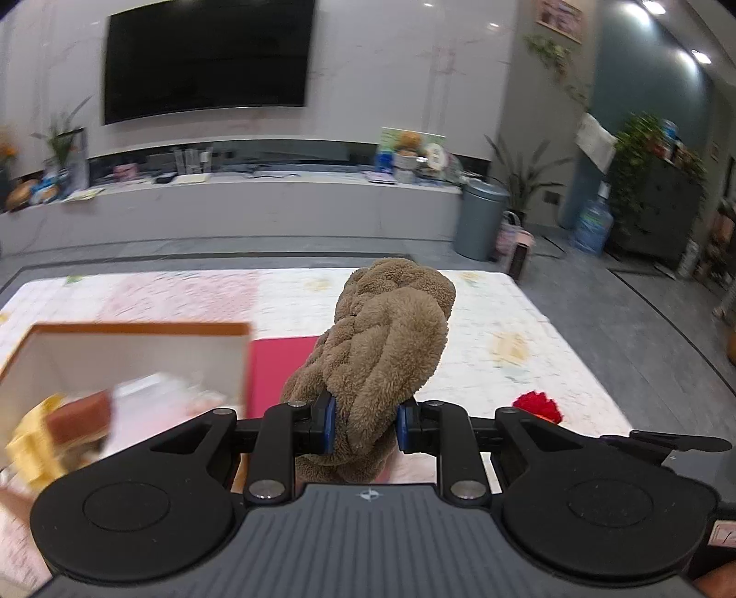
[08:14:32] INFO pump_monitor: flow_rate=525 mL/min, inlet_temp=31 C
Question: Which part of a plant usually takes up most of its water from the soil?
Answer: The roots take up most of a plant's water from the soil.

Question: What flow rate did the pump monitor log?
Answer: 525 mL/min

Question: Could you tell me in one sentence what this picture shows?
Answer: A black two-fingered gripper holds a fuzzy brown bundle over a patterned white surface with an open box on it, in a room with a wall-mounted TV, plants and a grey bin.

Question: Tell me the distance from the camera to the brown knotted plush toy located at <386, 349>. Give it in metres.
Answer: 0.13

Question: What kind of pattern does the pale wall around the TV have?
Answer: Faint marble-like veining

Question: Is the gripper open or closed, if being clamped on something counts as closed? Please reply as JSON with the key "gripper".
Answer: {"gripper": "closed"}

